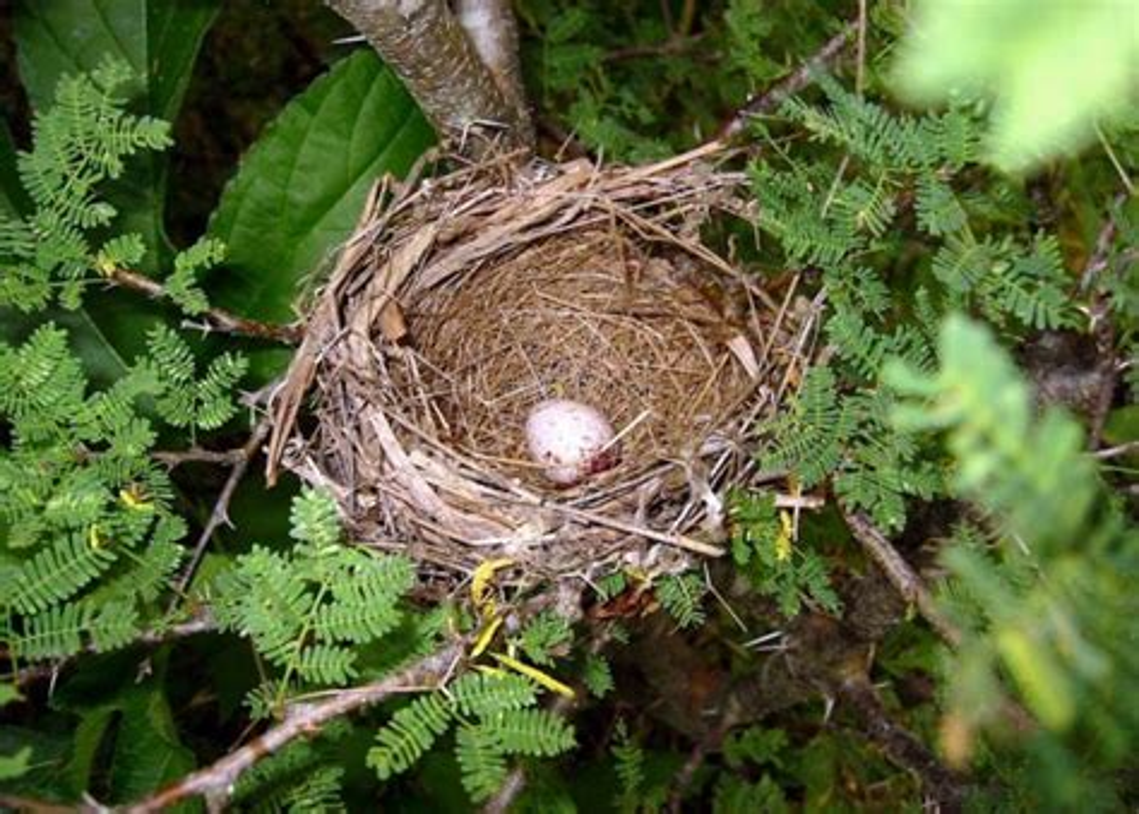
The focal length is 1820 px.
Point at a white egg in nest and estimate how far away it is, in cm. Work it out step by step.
Position in the image: (570, 440)
Endpoints: (527, 416), (616, 464)
Apparent span = √((616 - 527)² + (464 - 416)²) = 101 px
True span ≈ 2.3 cm
Depth = focal length × true span / apparent span = 1820 × 2.3 / 101 = 41.4 cm
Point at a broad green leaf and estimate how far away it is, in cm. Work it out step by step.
Position in the image: (311, 183)
Endpoints: (222, 306), (390, 73)
Apparent span = √((390 - 222)² + (306 - 73)²) = 287 px
True span ≈ 6.3 cm
Depth = focal length × true span / apparent span = 1820 × 6.3 / 287 = 40.0 cm
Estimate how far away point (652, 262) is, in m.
0.427
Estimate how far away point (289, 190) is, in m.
0.400
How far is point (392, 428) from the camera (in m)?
0.386
